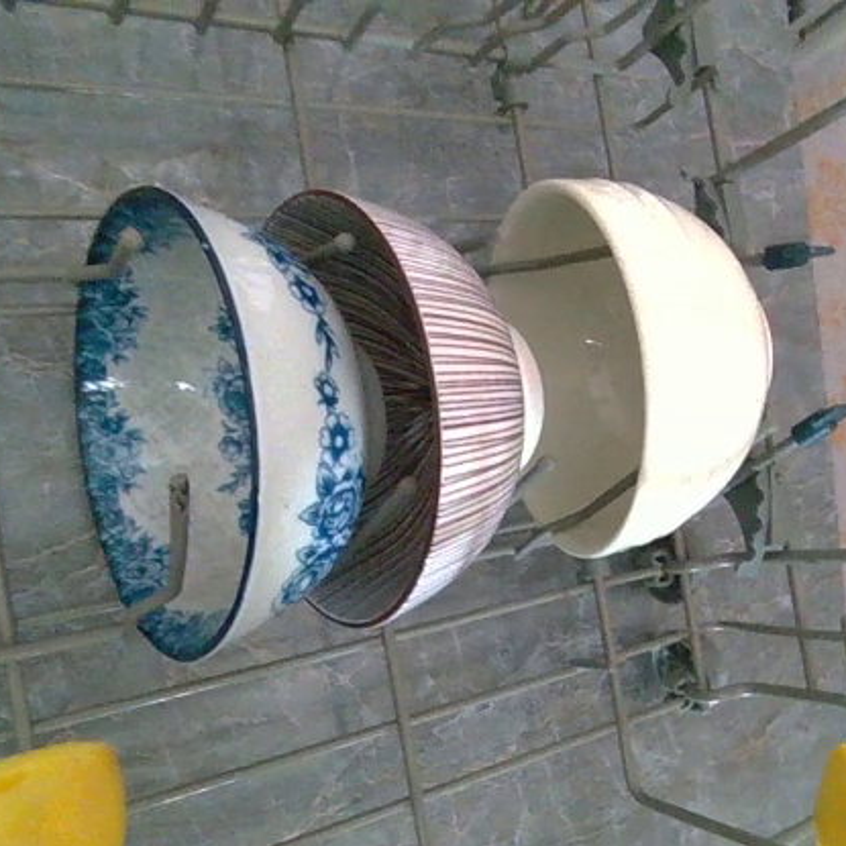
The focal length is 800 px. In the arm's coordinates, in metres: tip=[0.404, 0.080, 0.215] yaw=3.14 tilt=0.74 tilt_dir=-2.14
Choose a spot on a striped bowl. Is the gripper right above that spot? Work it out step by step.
Striped bowl: pixel (425, 408)
Spot straight below the gripper: (214, 665)
Error right in the picture ≈ 0.024 m
Error up in the picture ≈ 0.064 m
Picture right, in the arm's axes = (cos(yaw), sin(yaw)) = (cos(3.14), sin(3.14)) = (-1.000, 0.002)
Picture up, in the arm's axes = (-sin(yaw), cos(yaw)) = (-0.002, -1.000)
Move = error right · picture right + error up · picture up = 0.024 · (-1.000, 0.002) + 0.064 · (-0.002, -1.000) = (-0.024, -0.064) m
Target = tip + move = (0.404, 0.080) + (-0.024, -0.064) = (0.380, 0.016) m
Length of the move = √((-0.024)² + (-0.064)²) = 0.068 m
Lined up (within 0.02 m)? 0.068 ≥ 0.02, so no
